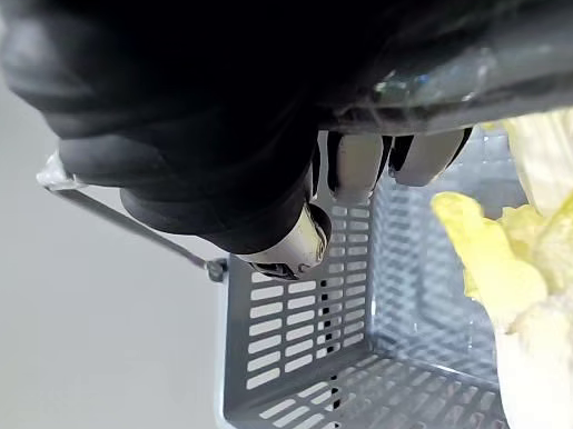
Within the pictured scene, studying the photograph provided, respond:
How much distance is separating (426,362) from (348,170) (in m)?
0.31

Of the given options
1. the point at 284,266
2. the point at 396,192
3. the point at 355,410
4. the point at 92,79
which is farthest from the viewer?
the point at 396,192

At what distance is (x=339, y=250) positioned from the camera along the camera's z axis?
1.180 ft

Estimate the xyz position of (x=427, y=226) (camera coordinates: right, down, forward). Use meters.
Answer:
(0.145, 0.012, 0.346)

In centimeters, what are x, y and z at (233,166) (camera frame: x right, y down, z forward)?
(-1.0, -0.9, 6.5)

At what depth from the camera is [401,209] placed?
0.37 m

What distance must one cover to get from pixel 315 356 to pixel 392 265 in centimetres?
13.0

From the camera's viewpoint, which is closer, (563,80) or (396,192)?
(563,80)

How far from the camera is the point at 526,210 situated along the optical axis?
0.22 metres

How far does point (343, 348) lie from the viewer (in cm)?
34.8

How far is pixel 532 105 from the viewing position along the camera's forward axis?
0.178 feet

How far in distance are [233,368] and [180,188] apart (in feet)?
0.77

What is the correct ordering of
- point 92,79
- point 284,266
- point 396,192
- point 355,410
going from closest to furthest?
point 92,79 → point 284,266 → point 355,410 → point 396,192

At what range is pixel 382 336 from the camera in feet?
1.19

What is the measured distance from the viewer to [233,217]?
73mm

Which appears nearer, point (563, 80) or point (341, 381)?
point (563, 80)

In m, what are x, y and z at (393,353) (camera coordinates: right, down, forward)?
(0.114, 0.149, 0.350)

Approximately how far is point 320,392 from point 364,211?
20.1 cm

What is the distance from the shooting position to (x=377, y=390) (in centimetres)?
29.4

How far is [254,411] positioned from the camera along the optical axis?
0.27 metres

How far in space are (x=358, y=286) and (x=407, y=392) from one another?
120 mm

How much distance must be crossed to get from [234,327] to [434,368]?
0.662 ft

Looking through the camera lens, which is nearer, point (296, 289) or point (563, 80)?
point (563, 80)
